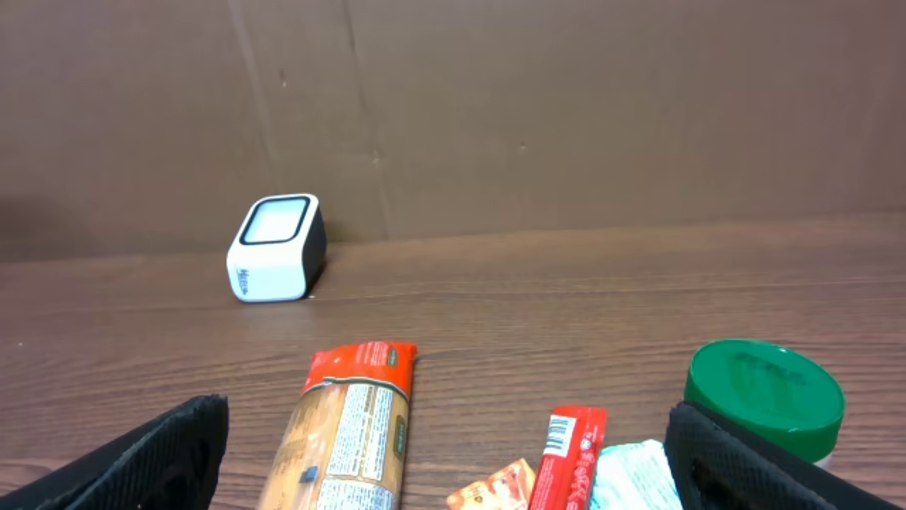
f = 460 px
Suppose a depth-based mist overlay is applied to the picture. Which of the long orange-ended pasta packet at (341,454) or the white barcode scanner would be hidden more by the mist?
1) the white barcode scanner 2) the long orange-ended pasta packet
1
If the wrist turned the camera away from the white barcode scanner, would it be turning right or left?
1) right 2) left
1
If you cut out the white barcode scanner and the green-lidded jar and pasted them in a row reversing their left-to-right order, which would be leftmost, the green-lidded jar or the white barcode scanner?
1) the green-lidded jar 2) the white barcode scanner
1
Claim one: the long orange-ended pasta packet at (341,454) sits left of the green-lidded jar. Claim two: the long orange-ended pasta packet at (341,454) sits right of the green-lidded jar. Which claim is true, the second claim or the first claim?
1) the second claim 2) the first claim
2
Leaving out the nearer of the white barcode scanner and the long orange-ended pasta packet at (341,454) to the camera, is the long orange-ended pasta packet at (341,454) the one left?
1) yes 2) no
2
